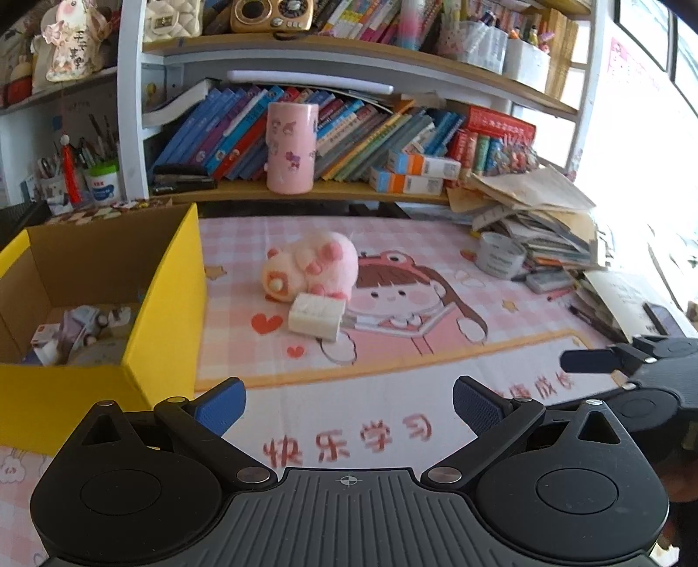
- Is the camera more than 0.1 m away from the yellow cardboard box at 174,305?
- Yes
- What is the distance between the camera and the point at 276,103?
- 0.468 m
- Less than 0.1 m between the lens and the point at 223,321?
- No
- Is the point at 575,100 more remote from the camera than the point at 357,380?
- Yes
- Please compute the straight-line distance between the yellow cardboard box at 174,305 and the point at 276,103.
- 0.422 m
